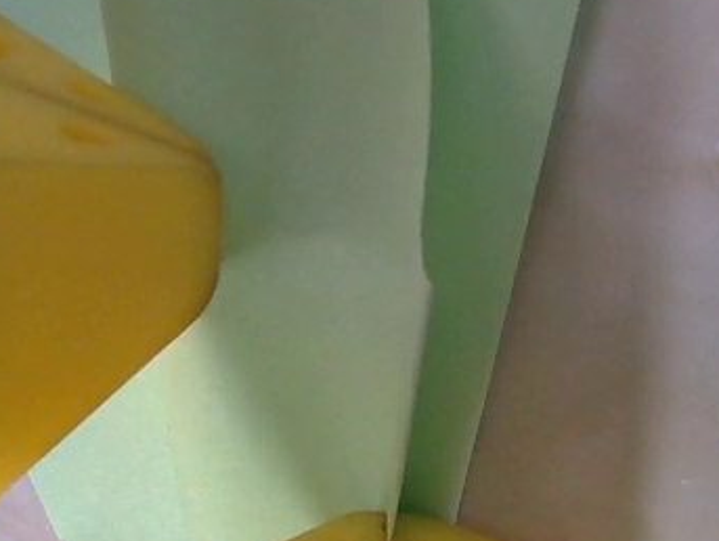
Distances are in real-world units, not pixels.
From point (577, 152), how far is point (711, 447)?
28 millimetres

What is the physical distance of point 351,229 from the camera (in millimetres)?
86

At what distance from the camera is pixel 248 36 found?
8.6cm

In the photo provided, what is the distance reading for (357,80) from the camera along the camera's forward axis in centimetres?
8.1

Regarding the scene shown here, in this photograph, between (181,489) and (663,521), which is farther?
(181,489)

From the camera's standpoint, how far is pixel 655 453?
0.07 m

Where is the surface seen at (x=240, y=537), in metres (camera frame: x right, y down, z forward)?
(-0.015, 0.034, 0.107)

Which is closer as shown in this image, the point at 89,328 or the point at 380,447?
the point at 89,328

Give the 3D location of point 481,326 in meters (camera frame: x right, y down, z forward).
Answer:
(0.012, 0.005, 0.081)

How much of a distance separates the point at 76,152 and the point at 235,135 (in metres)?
0.03

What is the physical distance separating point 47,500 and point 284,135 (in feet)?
0.27

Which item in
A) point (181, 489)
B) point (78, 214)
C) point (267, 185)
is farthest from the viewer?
point (181, 489)

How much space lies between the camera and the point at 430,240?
0.268 feet

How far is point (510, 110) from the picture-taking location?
7.5 centimetres

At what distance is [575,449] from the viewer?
79 millimetres

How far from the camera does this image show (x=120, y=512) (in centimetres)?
12.3

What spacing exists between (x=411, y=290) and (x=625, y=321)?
0.02m

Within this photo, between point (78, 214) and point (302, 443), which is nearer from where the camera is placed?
point (78, 214)

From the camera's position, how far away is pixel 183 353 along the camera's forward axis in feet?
0.35

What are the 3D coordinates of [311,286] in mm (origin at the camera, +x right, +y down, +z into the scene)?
(-5, 2, 90)

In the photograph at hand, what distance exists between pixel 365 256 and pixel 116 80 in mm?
40

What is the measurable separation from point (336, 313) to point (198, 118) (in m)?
0.03

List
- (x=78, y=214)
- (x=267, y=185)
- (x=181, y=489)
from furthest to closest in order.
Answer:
(x=181, y=489) → (x=267, y=185) → (x=78, y=214)
